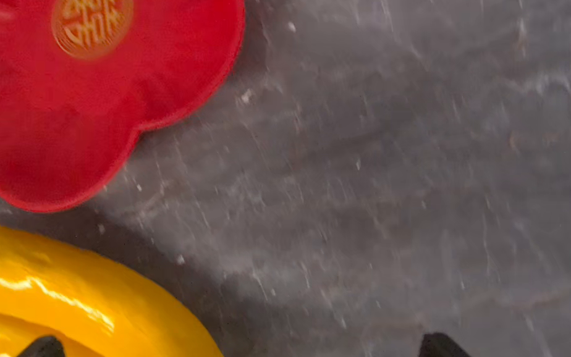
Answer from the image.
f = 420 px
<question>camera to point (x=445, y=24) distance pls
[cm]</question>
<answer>23.0 centimetres</answer>
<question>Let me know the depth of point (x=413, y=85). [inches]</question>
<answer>9.0 inches</answer>
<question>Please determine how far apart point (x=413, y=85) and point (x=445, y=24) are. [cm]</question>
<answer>3.7 centimetres</answer>
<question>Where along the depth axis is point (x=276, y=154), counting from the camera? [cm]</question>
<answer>23.3 centimetres</answer>
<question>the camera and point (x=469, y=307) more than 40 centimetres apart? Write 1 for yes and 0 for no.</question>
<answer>0</answer>
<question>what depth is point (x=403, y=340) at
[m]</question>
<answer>0.215 metres</answer>
